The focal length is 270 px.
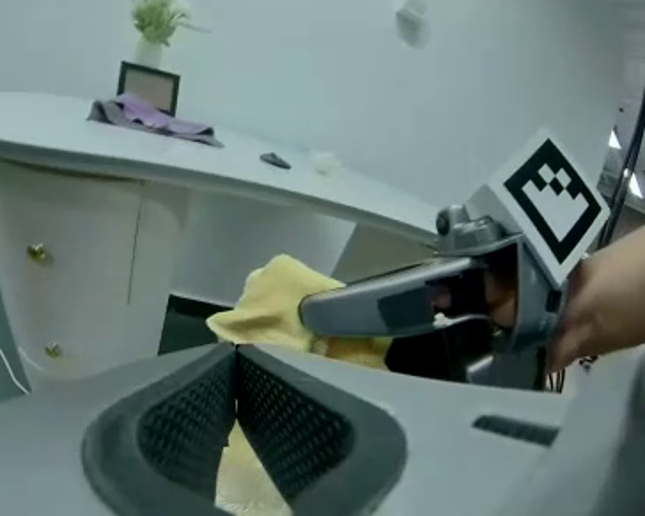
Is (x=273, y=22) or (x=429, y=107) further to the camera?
(x=429, y=107)

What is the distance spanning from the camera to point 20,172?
17.1cm

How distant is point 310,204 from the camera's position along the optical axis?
337mm

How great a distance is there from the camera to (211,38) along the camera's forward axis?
557 mm

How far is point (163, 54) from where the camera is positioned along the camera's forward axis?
457 millimetres

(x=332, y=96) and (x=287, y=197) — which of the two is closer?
(x=287, y=197)

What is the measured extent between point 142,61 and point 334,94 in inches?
22.65

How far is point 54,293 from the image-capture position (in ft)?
0.883

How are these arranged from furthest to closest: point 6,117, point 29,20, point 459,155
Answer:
point 459,155 → point 29,20 → point 6,117

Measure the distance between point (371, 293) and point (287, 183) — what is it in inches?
8.54

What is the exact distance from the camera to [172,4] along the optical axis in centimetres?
36.9

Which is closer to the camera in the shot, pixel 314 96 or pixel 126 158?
pixel 126 158

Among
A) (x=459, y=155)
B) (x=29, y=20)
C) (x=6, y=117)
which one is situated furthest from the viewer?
(x=459, y=155)

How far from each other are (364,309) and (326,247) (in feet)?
2.957

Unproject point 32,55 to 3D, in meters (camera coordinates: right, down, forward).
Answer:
(-0.831, -0.615, 0.340)

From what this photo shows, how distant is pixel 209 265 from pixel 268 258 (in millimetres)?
222

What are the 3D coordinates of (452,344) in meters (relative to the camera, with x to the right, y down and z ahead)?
(0.081, 0.053, 0.168)

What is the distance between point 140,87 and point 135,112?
0.202 m

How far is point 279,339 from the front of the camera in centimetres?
17.5

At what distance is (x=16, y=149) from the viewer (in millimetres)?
118

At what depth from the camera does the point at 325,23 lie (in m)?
0.647

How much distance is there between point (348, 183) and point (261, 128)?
1.309ft

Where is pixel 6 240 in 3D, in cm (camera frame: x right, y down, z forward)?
(-43.7, -0.6, 20.5)
